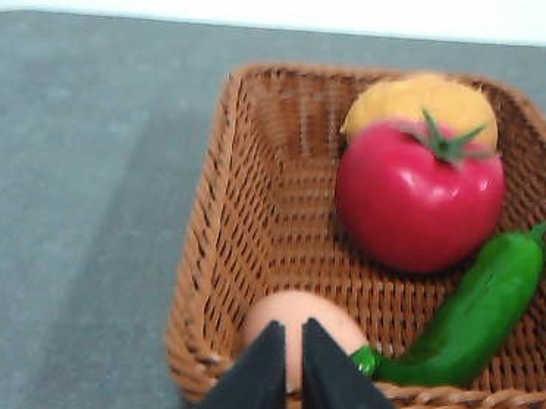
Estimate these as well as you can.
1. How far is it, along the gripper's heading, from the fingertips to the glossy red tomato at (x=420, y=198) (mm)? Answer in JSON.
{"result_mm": 182}
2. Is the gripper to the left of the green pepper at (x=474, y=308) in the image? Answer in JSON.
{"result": true}
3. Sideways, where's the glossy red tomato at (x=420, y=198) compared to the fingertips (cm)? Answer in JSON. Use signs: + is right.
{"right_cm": 5.8}
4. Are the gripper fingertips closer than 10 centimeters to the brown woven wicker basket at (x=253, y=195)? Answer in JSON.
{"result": false}
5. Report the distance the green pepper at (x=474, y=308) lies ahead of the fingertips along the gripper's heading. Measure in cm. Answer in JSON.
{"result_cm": 14.1}
